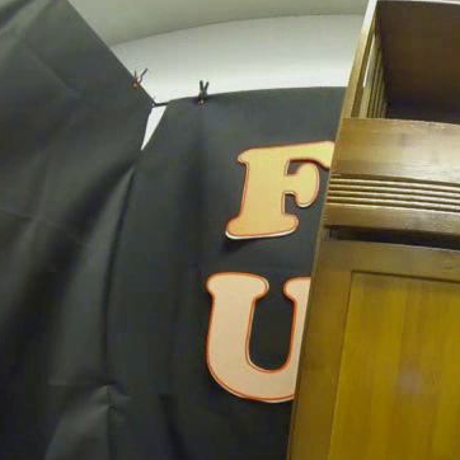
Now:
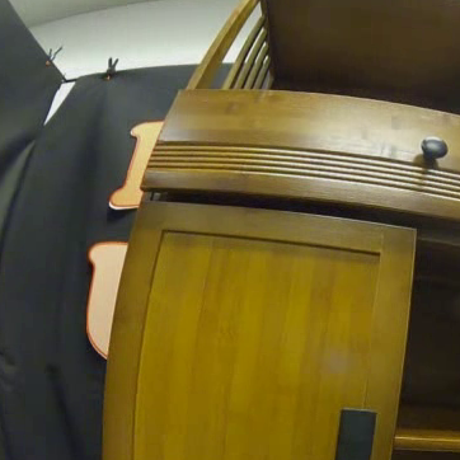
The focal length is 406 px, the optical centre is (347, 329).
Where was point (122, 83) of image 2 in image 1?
[218, 107]
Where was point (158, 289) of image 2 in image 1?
[351, 332]
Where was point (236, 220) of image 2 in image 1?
[431, 260]
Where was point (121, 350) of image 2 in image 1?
[312, 394]
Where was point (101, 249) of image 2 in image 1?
[221, 280]
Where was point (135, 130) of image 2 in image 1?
[243, 156]
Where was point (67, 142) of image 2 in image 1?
[169, 168]
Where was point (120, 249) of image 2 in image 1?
[250, 282]
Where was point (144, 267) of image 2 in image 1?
[335, 309]
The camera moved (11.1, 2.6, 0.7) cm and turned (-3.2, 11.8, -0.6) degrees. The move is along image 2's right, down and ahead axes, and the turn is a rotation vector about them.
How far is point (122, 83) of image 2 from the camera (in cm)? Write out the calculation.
In image 1: (218, 107)
Lens distortion: too large to triangulate
Depth ~ 90.1 cm
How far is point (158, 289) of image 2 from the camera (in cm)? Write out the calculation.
In image 1: (351, 332)
Lens distortion: too large to triangulate
Depth ~ 36.0 cm
